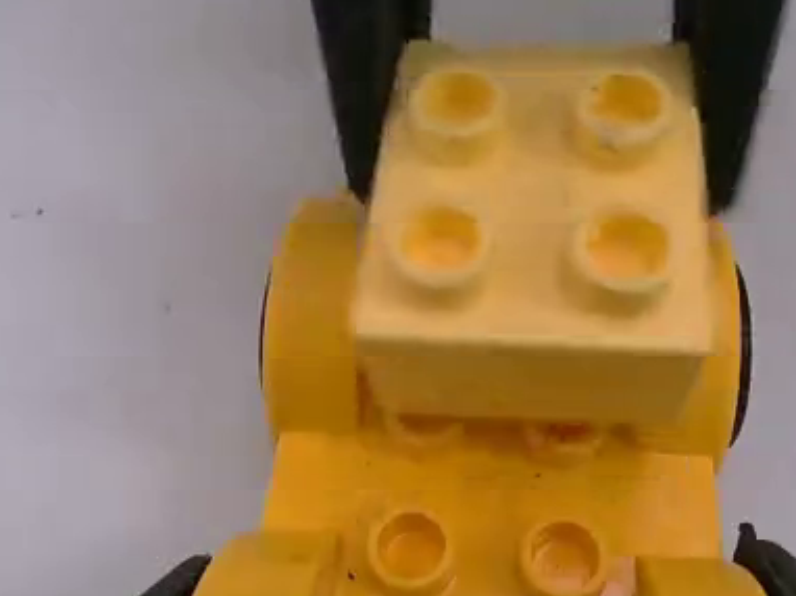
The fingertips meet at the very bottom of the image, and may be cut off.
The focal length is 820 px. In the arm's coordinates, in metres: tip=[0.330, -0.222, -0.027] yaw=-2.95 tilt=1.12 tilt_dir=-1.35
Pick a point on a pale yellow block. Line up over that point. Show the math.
Pale yellow block: at (532, 290)
Where the gripper would land: (478, 592)
Error right in the picture ≈ 0.007 m
Error up in the picture ≈ 0.015 m
Picture right, in the arm's axes = (cos(yaw), sin(yaw)) = (cos(-2.95), sin(-2.95)) = (-0.982, -0.190)
Picture up, in the arm's axes = (-sin(yaw), cos(yaw)) = (0.190, -0.982)
Move = error right · picture right + error up · picture up = 0.007 · (-0.982, -0.190) + 0.015 · (0.190, -0.982) = (-0.004, -0.016) m
Goal = tip + move = (0.330, -0.222) + (-0.004, -0.016) = (0.326, -0.238) m
Distance to move = √((-0.004)² + (-0.016)²) = 0.016 m
Lined up to begin with (within 0.02 m)? 0.016 < 0.02, so yes
